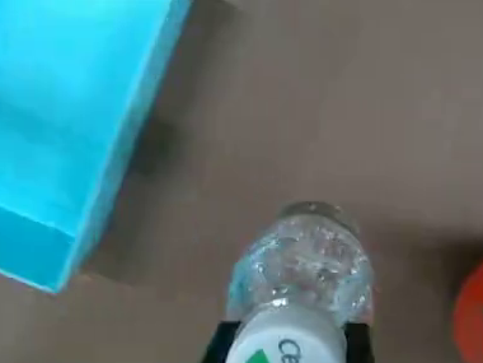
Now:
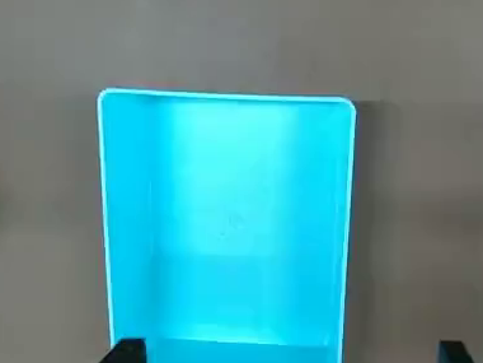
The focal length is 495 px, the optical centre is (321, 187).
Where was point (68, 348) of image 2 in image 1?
out of view
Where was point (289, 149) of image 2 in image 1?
[115, 12]
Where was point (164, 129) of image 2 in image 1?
out of view
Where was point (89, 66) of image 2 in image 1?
out of view
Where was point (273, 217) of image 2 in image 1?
[74, 79]
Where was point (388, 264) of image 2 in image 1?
[179, 177]
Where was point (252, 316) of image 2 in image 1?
[13, 179]
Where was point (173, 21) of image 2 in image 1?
out of view
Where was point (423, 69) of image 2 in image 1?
out of view
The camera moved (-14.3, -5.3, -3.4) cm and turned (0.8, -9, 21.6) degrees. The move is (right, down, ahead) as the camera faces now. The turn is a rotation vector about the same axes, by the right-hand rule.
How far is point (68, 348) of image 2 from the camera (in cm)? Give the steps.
Match in image 1: out of view, so can't triangulate
Estimated depth ≈ 62.5 cm
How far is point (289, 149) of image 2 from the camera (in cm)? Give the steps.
Match in image 1: (115, 12)
Lens distortion: small
Without the rotation = (115, 12) rotated by (-0.8, 9, -21.6) degrees = (156, 98)
Disparity in x = 156 − 289 = -133 px
Pixels from centre = 156 − 321 = -165 px
Depth = (focal length × move right − pixels from centre × move ahead) / disparity = (495 × (-14.3) − (-165) × (-3.4)) / (-133) = (-7078.5 − 561) / (-133) = -7639.5 / (-133) = 57.4 cm
